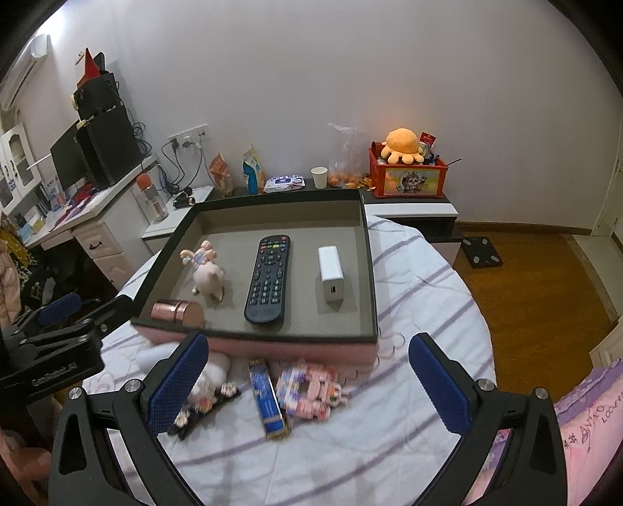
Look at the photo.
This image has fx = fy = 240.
[request] What's the depth to pixel [496, 327] (m)?
[reply] roughly 0.872 m
[request] What's the depth to pixel [173, 330] (m)?
[reply] roughly 0.214 m
[request] What's the depth to pixel [328, 408] (m)?
[reply] roughly 0.185 m
[request] What's the depth to pixel [274, 339] (m)?
[reply] roughly 0.196 m
[request] What's the depth to pixel [148, 146] (m)?
[reply] roughly 1.006 m
[request] What's the depth to pixel [485, 285] (m)?
[reply] roughly 1.041 m
[request] From the camera, how far is pixel [457, 137] (m)?
[reply] roughly 0.909 m
